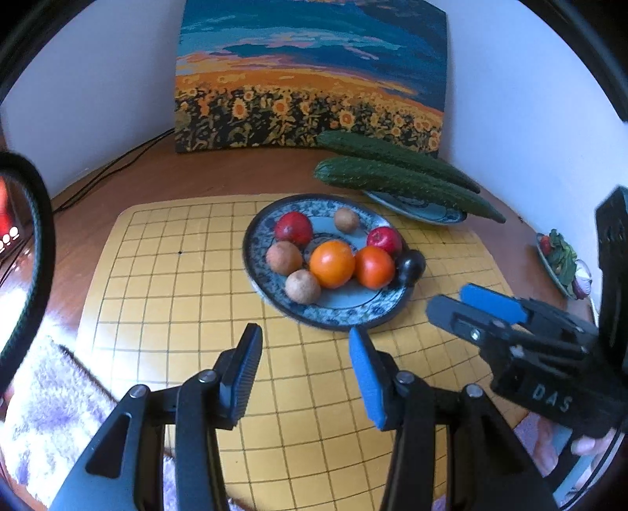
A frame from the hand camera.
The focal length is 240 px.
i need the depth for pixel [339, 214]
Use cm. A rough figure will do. 21 cm from the camera.
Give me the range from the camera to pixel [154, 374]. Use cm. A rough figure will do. 13 cm or so.
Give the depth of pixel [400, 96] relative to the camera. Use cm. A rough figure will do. 33 cm from the camera.
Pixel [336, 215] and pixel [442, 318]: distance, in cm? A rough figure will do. Estimated: 13 cm.
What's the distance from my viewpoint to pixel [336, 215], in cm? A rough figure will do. Somewhere near 22 cm.
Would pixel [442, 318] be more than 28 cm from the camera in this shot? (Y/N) N
